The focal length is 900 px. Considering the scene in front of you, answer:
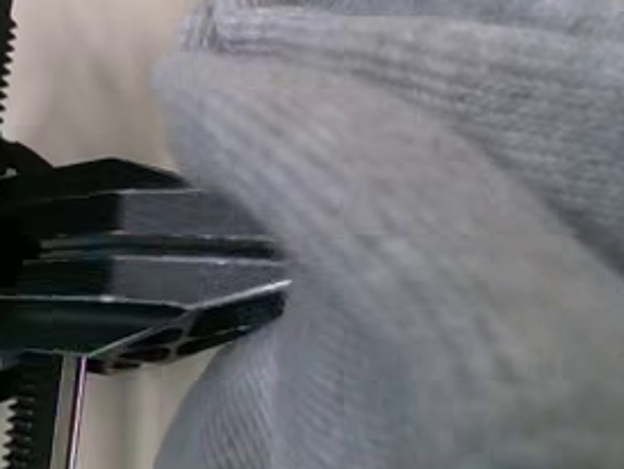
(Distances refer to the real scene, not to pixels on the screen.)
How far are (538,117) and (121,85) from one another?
17.4 centimetres

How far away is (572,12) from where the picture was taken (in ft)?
0.331

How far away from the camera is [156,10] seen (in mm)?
224

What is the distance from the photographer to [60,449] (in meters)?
0.181

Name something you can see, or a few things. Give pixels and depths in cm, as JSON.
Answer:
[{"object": "socks", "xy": [561, 338], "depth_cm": 7.3}]

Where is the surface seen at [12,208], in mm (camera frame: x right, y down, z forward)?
(-55, -5, 160)

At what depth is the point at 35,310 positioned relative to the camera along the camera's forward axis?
151 mm

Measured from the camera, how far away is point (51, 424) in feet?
0.591

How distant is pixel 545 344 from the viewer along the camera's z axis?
7.3 centimetres

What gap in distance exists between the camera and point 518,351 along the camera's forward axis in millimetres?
72

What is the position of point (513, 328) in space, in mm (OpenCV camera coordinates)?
(16, 7, 73)

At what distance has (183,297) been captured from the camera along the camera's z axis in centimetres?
12.7
